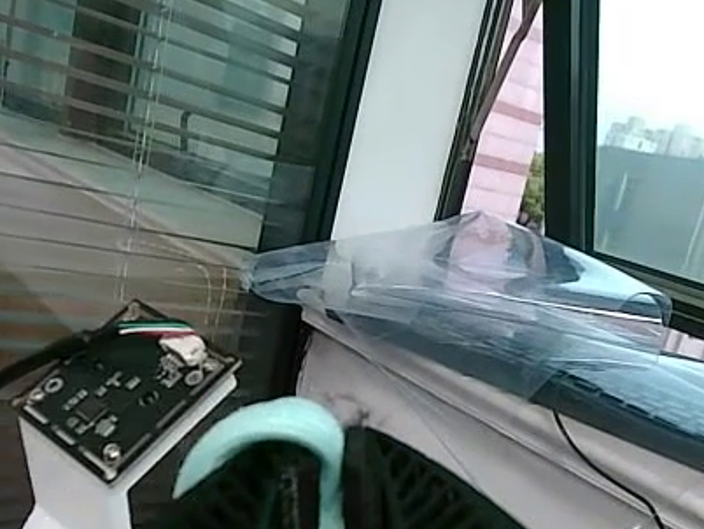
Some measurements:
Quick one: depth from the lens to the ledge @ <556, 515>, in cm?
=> 53.1 centimetres.
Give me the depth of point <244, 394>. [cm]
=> 78.2 centimetres.
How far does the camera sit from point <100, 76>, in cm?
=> 63.7 centimetres.
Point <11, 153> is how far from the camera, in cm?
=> 61.3 centimetres.
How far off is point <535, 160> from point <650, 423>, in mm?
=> 501 millimetres.
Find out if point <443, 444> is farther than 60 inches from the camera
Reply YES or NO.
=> NO.
